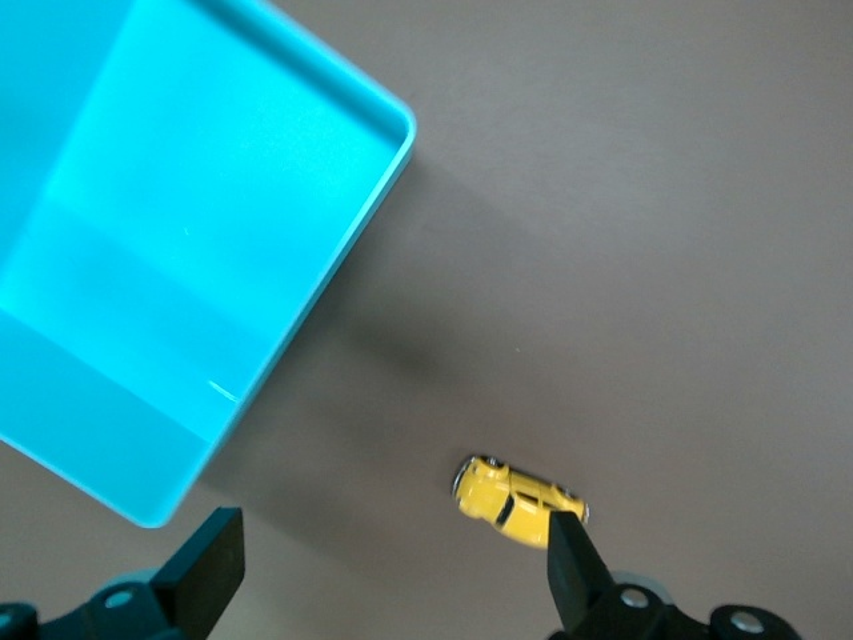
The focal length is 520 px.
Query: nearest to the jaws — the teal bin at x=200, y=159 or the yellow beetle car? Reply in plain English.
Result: Should be the yellow beetle car.
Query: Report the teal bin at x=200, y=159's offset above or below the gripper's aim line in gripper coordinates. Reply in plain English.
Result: You'd move 6.5 inches up.
